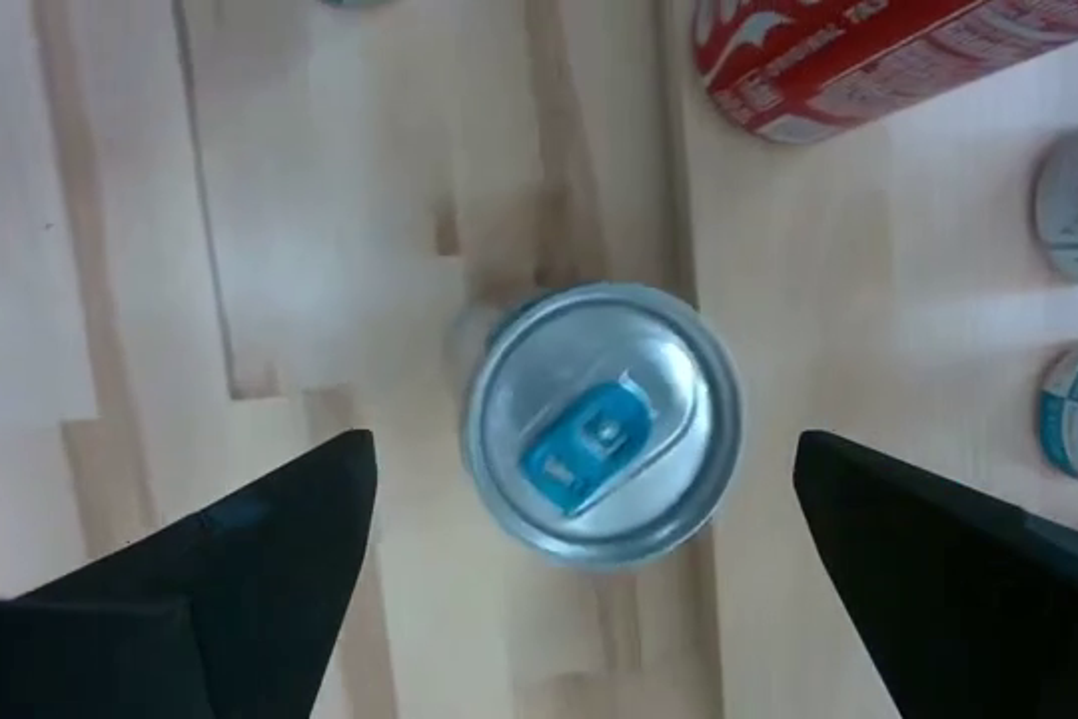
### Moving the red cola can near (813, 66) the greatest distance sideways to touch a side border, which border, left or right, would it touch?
Left.

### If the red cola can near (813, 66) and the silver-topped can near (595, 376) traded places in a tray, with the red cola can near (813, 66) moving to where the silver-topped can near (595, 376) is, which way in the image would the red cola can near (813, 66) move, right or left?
Left.

